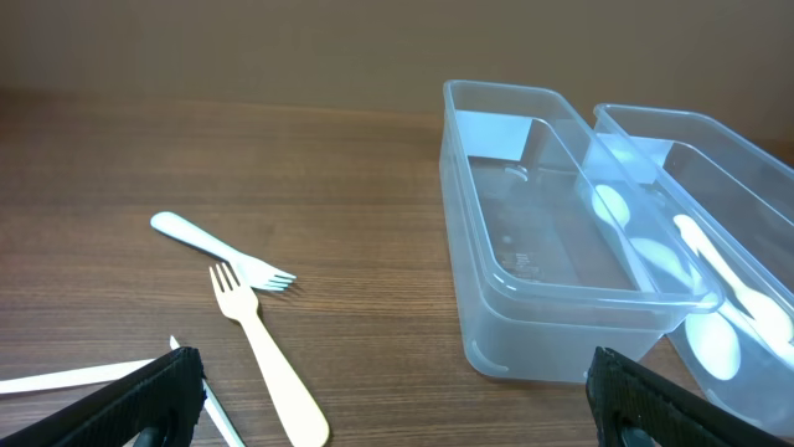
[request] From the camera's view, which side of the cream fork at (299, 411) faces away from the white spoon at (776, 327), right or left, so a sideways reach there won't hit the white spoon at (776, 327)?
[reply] left
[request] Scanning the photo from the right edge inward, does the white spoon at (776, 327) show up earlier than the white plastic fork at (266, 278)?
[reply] yes
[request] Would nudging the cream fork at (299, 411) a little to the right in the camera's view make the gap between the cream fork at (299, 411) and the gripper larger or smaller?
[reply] smaller
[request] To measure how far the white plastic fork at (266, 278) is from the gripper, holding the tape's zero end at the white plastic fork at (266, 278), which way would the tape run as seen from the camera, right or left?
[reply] right
